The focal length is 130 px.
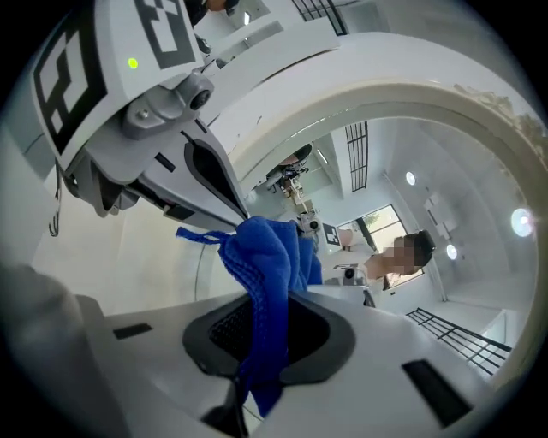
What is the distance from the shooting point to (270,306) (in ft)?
0.251

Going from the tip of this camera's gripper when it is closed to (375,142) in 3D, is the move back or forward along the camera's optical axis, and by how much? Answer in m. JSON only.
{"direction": "forward", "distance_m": 3.174}

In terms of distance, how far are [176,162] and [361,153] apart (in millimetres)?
5415

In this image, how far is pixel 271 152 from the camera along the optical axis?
20.8 cm

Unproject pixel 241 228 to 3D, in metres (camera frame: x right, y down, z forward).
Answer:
(-0.026, 0.006, 0.102)

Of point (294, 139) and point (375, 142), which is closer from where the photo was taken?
point (294, 139)

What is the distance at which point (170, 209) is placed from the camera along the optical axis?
0.241ft

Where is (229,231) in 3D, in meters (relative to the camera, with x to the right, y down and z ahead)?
(-0.042, 0.009, 0.120)

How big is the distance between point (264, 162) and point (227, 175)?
0.121 m

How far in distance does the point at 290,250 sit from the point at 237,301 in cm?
5.8

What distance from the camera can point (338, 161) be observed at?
13.172 feet

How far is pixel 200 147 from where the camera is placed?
8.9cm

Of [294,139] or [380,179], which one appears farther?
[380,179]

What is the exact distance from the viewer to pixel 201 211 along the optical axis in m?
0.082

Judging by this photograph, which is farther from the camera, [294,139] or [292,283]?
[294,139]

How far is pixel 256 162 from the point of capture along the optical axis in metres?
0.214

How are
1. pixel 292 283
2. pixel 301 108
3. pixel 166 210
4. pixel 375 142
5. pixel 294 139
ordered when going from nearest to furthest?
1. pixel 166 210
2. pixel 292 283
3. pixel 301 108
4. pixel 294 139
5. pixel 375 142

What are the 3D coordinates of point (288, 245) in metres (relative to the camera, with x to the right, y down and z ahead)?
(0.013, 0.020, 0.110)

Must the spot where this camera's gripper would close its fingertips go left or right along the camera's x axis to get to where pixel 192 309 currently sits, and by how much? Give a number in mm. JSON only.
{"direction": "left", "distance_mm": 38}

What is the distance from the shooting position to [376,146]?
135.16 inches

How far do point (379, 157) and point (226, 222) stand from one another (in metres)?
6.143

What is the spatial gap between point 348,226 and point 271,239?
6.749 m

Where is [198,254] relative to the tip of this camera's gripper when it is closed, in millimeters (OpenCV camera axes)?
(-143, 12, 124)

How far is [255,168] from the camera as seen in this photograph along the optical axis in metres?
0.220

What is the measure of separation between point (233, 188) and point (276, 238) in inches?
2.58

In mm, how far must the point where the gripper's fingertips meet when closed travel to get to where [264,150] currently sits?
200

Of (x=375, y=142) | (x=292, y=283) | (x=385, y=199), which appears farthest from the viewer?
(x=385, y=199)
